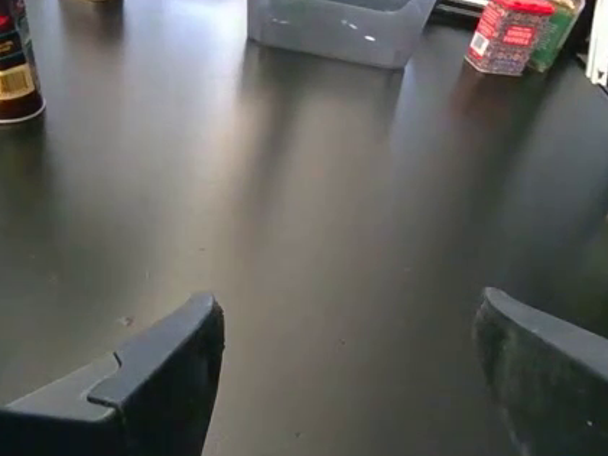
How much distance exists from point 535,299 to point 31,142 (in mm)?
396

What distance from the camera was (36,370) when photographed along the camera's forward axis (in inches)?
9.00

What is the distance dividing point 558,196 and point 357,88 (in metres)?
0.244

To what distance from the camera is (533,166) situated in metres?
0.476

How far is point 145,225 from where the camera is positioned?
31.7 centimetres

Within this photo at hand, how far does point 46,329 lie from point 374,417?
179mm

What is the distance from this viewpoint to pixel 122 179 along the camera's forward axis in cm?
34.8

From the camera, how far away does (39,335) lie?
243 millimetres

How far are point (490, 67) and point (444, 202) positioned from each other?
352 mm

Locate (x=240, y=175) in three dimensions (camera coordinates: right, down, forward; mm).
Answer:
(-51, -42, 379)

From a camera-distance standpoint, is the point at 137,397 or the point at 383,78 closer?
the point at 137,397

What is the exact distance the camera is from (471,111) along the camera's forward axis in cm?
55.0

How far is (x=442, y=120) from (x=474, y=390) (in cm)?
33.7

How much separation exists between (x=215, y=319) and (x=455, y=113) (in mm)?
506

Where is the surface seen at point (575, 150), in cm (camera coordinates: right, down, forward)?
(30.4, -8.6, 52.3)

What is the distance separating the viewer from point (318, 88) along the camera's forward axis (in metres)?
0.521

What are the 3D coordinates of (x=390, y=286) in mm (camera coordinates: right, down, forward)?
(58, 40, 315)

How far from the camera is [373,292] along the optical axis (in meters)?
0.308

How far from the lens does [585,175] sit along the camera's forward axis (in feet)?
1.584

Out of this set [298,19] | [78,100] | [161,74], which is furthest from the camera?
[298,19]

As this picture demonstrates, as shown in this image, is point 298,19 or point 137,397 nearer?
point 137,397

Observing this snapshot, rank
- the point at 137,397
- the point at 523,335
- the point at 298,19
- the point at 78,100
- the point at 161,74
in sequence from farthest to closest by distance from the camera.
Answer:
the point at 298,19 → the point at 161,74 → the point at 78,100 → the point at 523,335 → the point at 137,397
